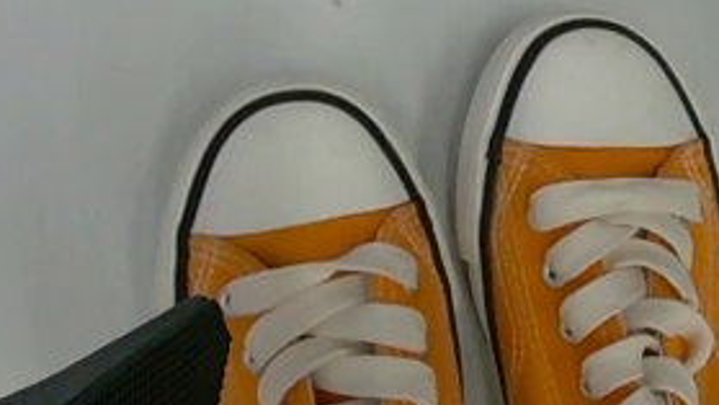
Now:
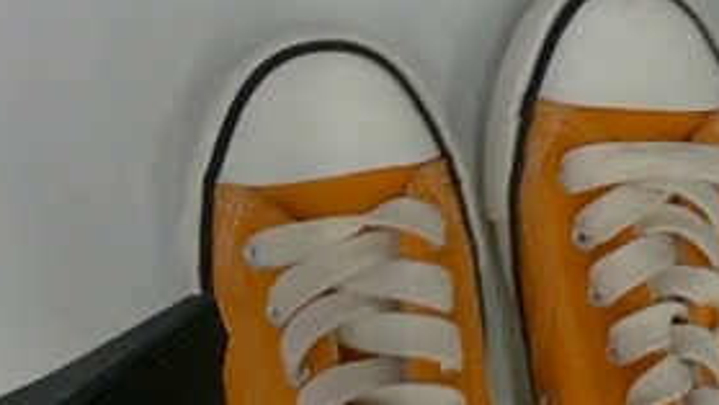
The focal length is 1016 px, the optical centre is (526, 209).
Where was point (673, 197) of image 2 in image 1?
[641, 231]
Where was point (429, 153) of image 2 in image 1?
[399, 197]
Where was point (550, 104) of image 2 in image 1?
[517, 144]
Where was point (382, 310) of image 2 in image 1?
[357, 353]
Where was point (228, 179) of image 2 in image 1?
[201, 229]
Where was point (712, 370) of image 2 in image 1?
[685, 400]
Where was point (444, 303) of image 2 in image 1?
[418, 344]
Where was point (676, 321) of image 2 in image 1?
[647, 353]
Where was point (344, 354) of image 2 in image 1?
[320, 398]
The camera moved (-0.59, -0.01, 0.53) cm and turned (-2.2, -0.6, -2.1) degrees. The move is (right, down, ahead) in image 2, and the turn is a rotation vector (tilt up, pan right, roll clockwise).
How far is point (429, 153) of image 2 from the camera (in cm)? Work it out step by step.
Match in image 1: (399, 197)
Lens distortion: small
Corrected for the turn = (399, 197) rotated by (2.2, 0.6, 2.1) degrees = (411, 154)
Shift in x = 411 - 429 = -18 px
Pixels from centre = 411 - 526 = -115 px
Depth = (focal length * move right - pixels from centre * move ahead) / shift = (1016 * (-0.59) - (-115) * 0.53) / (-18) = (-599.44 - (-60.95)) / (-18) = -538.49 / (-18) = 29.9 cm
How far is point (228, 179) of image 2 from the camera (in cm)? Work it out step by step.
Match in image 1: (201, 229)
Lens distortion: small
Corrected for the turn = (201, 229) rotated by (2.2, 0.6, 2.1) degrees = (213, 178)
Shift in x = 213 - 228 = -15 px
Pixels from centre = 213 - 526 = -313 px
Depth = (focal length * move right - pixels from centre * move ahead) / shift = (1016 * (-0.59) - (-313) * 0.53) / (-15) = (-599.44 - (-165.89)) / (-15) = -433.55 / (-15) = 28.9 cm
